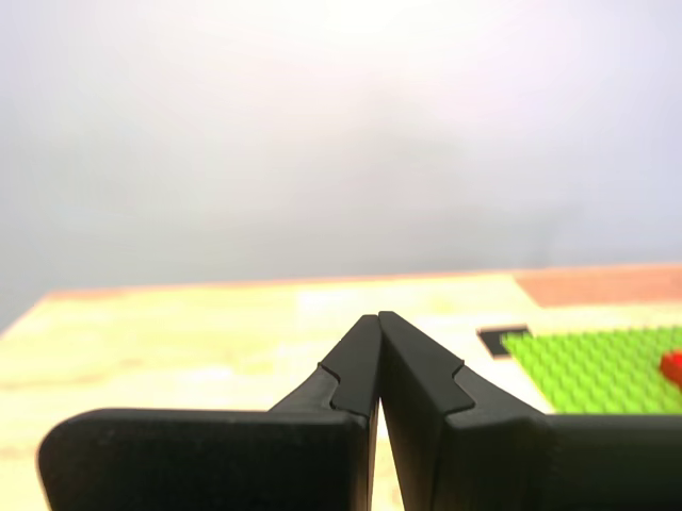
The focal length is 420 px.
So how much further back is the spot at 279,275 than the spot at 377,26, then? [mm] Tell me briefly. 201 millimeters more distance.
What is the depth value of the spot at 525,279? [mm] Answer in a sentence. It's roughly 518 millimeters from the lens.
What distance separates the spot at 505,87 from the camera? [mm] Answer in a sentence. I'd say 954 millimeters.
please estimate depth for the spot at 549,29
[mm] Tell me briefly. Depth: 913 millimeters.
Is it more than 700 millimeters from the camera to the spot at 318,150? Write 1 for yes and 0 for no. 1
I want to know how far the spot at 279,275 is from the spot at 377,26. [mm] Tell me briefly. Around 618 millimeters, point to point.
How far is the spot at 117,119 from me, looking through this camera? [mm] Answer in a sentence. I'd estimate 898 millimeters.
